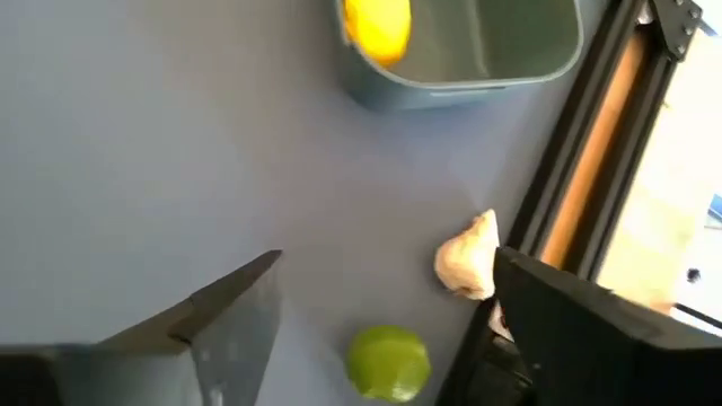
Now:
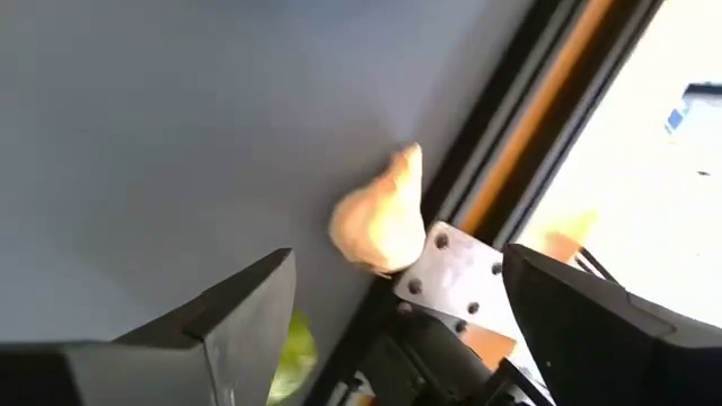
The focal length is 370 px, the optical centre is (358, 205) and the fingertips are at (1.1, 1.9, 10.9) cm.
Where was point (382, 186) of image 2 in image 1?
[469, 233]
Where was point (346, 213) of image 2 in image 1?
[445, 251]
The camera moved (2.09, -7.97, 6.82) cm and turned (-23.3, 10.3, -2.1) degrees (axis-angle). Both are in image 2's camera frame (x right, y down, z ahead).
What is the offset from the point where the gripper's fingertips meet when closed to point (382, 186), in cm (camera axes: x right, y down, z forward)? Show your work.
Same point in image 1: (469, 233)
Lens distortion: small
Without the rotation = (469, 233) rotated by (23.3, -10.3, 2.1) degrees = (404, 82)
Parallax in y = 82 - 186 = -104 px
Pixels from centre = 82 - 205 = -123 px
Depth = (focal length * move down - pixels from centre * move ahead) / parallax = (370 * (-7.97) - (-123) * 6.82) / (-104) = (-2948.9 - (-838.86)) / (-104) = -2110.04 / (-104) = 20.3 cm
Right of the camera = (x - centre x) * depth / focal length = (382 - 358) * 20.3 / 370 = 1.3 cm
Down from the camera = (y - centre y) * depth / focal length = (186 - 205) * 20.3 / 370 = -1.0 cm
Offset = (right, down, depth) - fingertips = (1.3, -1.0, 20.3) - (1.1, 1.9, 10.9) = (0.2, -2.9, 9.4) cm
Would the fingertips close on that exact spot? no
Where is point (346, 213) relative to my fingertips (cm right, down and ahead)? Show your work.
Same point in image 1: (445, 251)
Lens distortion: small
Without the rotation = (445, 251) rotated by (23.3, -10.3, 2.1) degrees = (379, 100)
Parallax in y = 100 - 213 = -113 px
Pixels from centre = 100 - 205 = -105 px
Depth = (focal length * move down - pixels from centre * move ahead) / parallax = (370 * (-7.97) - (-105) * 6.82) / (-113) = (-2948.9 - (-716.1)) / (-113) = -2232.8 / (-113) = 19.8 cm
Right of the camera = (x - centre x) * depth / focal length = (346 - 358) * 19.8 / 370 = -0.6 cm
Down from the camera = (y - centre y) * depth / focal length = (213 - 205) * 19.8 / 370 = 0.4 cm
Offset = (right, down, depth) - fingertips = (-0.6, 0.4, 19.8) - (1.1, 1.9, 10.9) = (-1.7, -1.5, 8.9) cm
Would the fingertips close on that exact spot? no
